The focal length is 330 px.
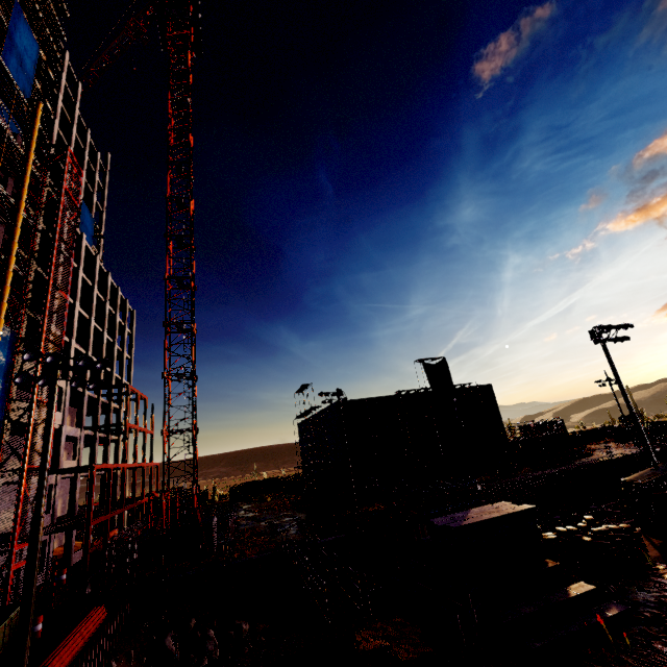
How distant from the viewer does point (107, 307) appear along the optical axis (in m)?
41.7

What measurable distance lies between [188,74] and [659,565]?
6159 cm

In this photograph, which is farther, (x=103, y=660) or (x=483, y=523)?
(x=103, y=660)

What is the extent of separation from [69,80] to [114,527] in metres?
59.9

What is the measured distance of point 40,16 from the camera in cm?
3384

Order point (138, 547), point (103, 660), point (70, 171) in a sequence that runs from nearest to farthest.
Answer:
point (103, 660) < point (138, 547) < point (70, 171)

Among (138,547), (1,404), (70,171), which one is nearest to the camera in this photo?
(1,404)

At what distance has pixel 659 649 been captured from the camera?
30.2 feet

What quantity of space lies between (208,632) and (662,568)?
73.3 ft

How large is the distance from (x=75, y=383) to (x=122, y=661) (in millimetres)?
15095

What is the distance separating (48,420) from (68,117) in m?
50.3

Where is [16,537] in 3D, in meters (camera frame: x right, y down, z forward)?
(-16.99, 10.91, 17.86)

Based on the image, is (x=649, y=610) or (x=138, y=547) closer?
(x=649, y=610)

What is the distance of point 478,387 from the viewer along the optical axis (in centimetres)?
4828

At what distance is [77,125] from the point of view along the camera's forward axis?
48375mm

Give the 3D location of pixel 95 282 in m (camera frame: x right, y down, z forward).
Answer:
(-27.20, -5.77, 38.09)

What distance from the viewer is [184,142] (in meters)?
41.8

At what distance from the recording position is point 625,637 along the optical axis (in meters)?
9.40

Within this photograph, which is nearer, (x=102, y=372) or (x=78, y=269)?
(x=78, y=269)

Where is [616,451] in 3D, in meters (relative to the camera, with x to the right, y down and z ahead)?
(39.72, 16.60, 46.81)

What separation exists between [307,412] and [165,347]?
85.1 ft

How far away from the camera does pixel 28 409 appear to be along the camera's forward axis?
19.9m

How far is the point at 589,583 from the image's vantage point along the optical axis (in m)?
13.3
